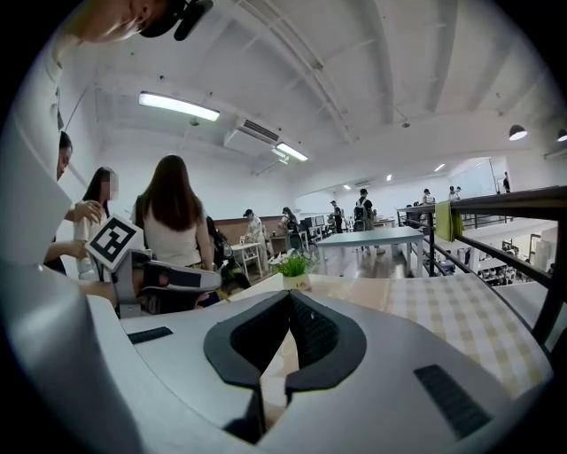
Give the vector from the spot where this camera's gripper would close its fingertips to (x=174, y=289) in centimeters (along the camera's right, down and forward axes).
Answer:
(-12.5, 2.2, 1.3)

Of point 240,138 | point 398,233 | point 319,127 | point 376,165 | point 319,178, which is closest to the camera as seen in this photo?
point 398,233

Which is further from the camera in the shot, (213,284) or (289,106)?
(289,106)

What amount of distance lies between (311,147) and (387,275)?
3.93 m

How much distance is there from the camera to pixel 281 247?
15.454ft

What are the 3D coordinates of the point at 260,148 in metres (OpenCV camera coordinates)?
(-0.554, -1.632, 2.597)

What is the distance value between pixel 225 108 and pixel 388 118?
394.3cm

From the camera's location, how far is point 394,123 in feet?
8.65

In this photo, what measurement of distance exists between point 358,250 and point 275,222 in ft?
9.05

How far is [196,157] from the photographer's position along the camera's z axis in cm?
251.0

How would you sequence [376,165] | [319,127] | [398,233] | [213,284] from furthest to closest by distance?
[376,165] > [319,127] > [398,233] > [213,284]

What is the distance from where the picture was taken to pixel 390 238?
1158mm

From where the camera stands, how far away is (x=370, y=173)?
3.54 m

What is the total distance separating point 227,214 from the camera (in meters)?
3.11

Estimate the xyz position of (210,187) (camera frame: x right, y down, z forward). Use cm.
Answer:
(-177.5, -87.1, 279.8)

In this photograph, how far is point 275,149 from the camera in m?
2.77

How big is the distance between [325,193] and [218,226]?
4.32 metres

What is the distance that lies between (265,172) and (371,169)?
11.070ft

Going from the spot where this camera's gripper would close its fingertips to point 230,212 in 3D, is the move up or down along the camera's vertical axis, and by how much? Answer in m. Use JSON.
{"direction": "up", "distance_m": 0.371}

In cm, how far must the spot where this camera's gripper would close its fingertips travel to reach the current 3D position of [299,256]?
46.3

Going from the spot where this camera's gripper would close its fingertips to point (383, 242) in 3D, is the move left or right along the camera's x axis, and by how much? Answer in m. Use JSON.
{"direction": "right", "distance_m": 0.996}

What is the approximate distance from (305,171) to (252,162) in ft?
6.52

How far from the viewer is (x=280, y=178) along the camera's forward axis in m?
4.79

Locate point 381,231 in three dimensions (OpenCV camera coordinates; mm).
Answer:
(1268, 92, 1579)

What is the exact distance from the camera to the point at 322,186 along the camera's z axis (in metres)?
4.51

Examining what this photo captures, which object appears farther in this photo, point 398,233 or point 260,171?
point 260,171

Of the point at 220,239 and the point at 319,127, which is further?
the point at 319,127
